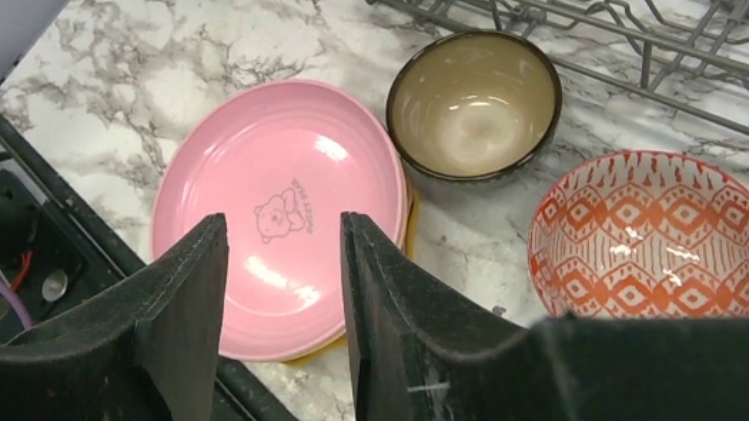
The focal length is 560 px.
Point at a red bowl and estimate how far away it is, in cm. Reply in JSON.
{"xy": [644, 233], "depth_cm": 33.3}
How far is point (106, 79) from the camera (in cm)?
63.3
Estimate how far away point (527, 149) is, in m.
0.37
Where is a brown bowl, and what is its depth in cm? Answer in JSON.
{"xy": [472, 104], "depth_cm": 41.4}
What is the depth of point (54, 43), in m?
0.71
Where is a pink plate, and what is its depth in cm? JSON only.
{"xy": [293, 154], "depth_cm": 41.9}
